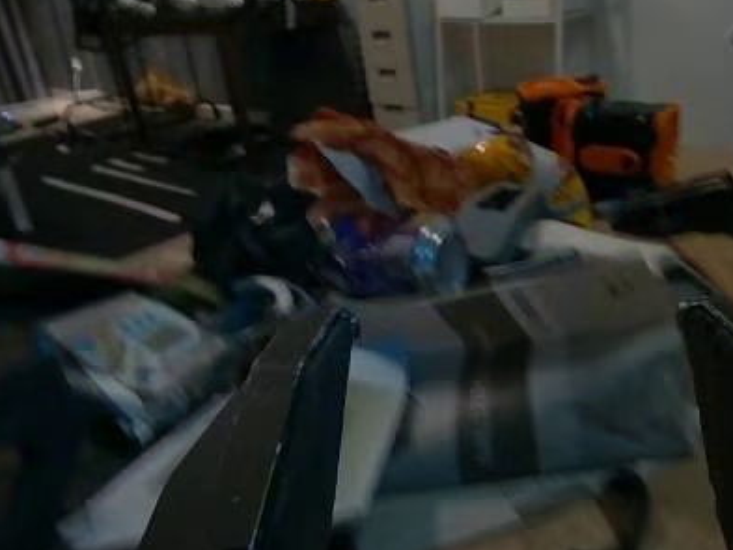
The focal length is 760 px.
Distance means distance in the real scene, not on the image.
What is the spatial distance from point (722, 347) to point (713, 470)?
0.058ft

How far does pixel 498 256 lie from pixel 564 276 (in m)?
0.148

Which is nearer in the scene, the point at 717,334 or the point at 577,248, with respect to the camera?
the point at 717,334

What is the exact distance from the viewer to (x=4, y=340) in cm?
40.1

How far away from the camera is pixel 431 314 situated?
41.8 centimetres

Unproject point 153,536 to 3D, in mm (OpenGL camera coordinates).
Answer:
(-18, -23, -71)

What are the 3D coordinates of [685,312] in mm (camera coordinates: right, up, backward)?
(47, -6, -106)

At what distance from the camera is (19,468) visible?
0.273 metres

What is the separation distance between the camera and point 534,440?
35.2cm

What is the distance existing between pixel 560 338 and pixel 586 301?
0.082 feet

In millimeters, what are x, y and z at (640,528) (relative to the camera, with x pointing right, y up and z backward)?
(116, -107, -313)

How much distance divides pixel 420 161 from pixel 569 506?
326 millimetres

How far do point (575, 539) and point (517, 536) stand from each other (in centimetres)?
2.5

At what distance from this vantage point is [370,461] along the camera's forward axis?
304 mm

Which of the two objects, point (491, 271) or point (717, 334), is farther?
point (491, 271)

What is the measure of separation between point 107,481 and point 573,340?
0.217 m

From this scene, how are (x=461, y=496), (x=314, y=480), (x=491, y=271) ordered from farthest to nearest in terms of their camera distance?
(x=491, y=271) > (x=461, y=496) > (x=314, y=480)

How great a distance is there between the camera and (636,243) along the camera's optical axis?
1.655 ft

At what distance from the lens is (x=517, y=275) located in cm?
48.8

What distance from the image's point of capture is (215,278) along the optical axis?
0.526 meters

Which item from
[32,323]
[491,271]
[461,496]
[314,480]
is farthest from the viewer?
[491,271]

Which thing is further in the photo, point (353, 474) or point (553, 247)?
point (553, 247)

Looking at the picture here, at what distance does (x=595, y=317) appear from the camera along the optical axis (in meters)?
0.374
